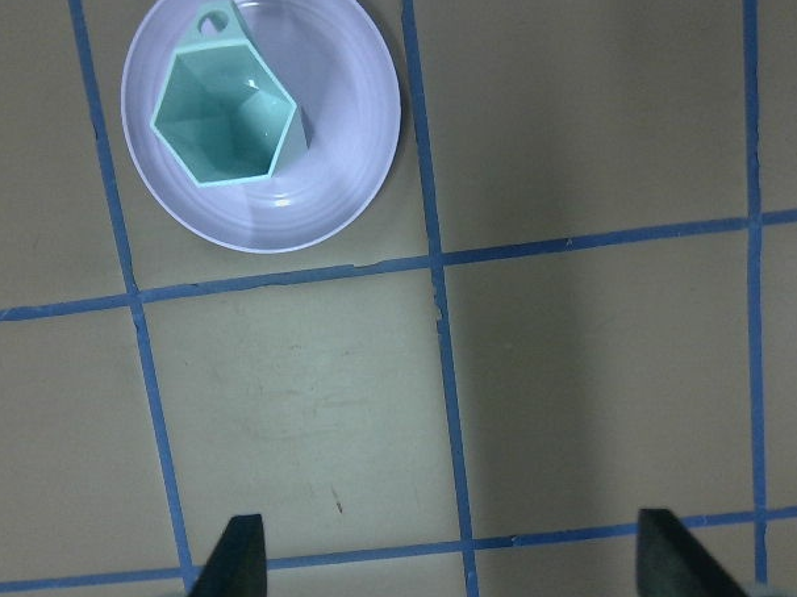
To be in line with the plate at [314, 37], the fingertips should slide 7.6 cm to the left.
In the wrist camera frame, the gripper points at the plate by going up.
In the pointing direction, the distance still to close between the jaws and the plate is 30.7 cm.
